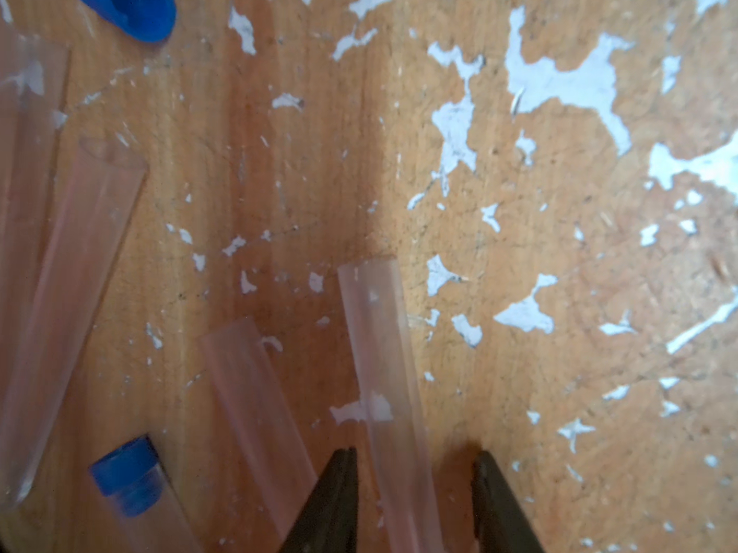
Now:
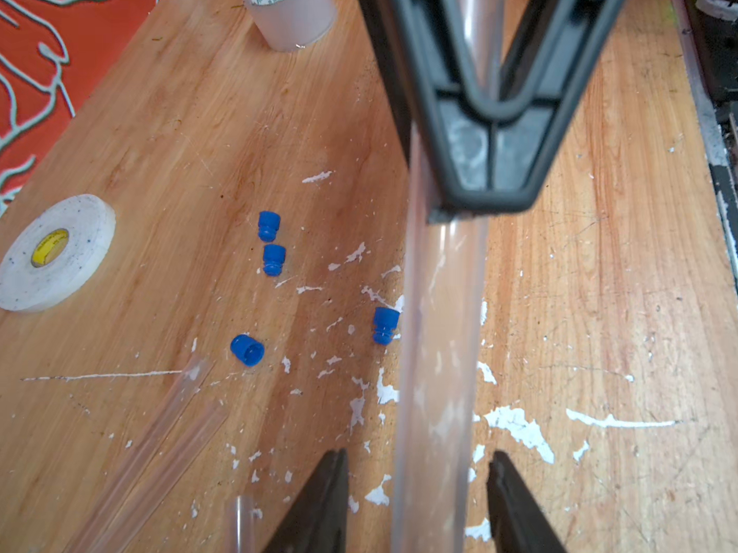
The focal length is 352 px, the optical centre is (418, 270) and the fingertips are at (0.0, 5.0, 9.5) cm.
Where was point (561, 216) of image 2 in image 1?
out of view
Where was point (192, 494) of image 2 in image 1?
[140, 313]
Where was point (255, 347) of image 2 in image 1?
out of view
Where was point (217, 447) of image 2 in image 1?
[151, 232]
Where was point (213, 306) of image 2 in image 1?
out of view
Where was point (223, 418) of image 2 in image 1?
[140, 175]
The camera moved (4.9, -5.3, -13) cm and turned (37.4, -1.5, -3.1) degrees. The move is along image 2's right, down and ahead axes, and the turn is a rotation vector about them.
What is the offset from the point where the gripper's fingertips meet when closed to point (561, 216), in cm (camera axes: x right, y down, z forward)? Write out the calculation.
Match in image 1: out of view, so can't triangulate
Depth ≈ 23.9 cm
Right of the camera ≈ 9.7 cm
Down from the camera ≈ -3.4 cm
Offset = (right, down, depth) − fingertips = (9.7, -3.4, 23.9) − (0.0, 5.0, 9.5) = (9.7, -8.4, 14.4) cm
Between the fingers? no
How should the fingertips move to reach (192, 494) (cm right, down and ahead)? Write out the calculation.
Match in image 1: (140, 313)
Lens distortion: small
Without the rotation = (140, 313) rotated by (-37.4, 1.5, 3.1) degrees = (49, 584)
Disparity in x = 49 − 192 = -143 px
Pixels from centre = 49 − 418 = -369 px
Depth = (focal length × move right − pixels from centre × move ahead) ÷ disparity = (352 × 4.9 − (-369) × (-13)) ÷ (-143) = (1724.8 − 4797) ÷ (-143) = -3072.2 ÷ (-143) = 21.5 cm
Right of the camera ≈ -13.9 cm
Down from the camera ≈ 12.8 cm
Offset = (right, down, depth) − fingertips = (-13.9, 12.8, 21.5) − (0.0, 5.0, 9.5) = (-13.9, 7.8, 12.0) cm
Between the fingers? no
